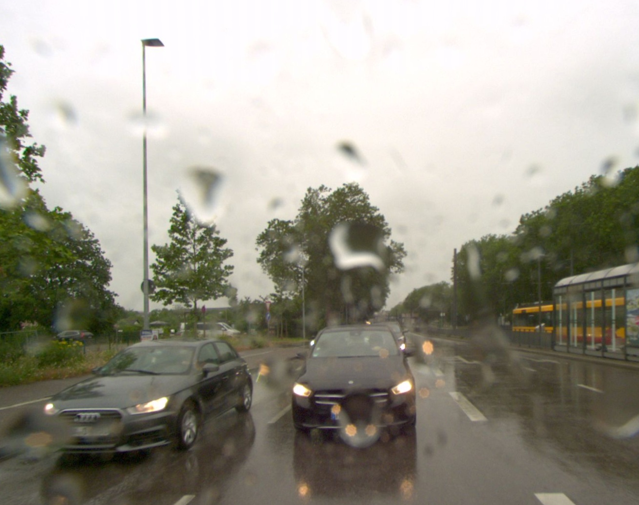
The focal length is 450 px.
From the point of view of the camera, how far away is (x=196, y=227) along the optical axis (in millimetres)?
23751

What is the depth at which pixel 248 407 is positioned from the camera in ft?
26.3

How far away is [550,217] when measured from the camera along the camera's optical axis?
5472 centimetres

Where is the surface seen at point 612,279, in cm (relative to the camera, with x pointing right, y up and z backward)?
(992, -85, -1405)

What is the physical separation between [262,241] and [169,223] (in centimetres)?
3457

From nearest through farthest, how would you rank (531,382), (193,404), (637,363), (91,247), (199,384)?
(193,404) → (199,384) → (531,382) → (637,363) → (91,247)

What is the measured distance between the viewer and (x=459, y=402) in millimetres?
8534

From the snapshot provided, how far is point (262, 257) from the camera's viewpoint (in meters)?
56.7

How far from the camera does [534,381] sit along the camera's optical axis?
10825 millimetres

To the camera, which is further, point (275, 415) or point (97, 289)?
point (97, 289)

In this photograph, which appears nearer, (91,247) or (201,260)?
(201,260)

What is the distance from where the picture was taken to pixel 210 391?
21.4ft

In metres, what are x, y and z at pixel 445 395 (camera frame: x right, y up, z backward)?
(2.85, -3.20, -9.42)

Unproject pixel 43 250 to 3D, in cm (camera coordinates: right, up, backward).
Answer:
(-731, -6, -1310)

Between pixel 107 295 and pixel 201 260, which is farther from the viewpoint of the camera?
pixel 107 295

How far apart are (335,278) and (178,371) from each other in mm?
42925

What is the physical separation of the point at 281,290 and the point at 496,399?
34.7m

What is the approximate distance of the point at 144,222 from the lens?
58.9 ft

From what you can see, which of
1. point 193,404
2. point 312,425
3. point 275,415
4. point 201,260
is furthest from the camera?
point 201,260

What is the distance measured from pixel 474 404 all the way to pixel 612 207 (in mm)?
42095

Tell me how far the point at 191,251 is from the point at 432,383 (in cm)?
1516

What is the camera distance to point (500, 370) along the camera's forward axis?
13.8 meters

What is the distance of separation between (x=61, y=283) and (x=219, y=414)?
5763 centimetres
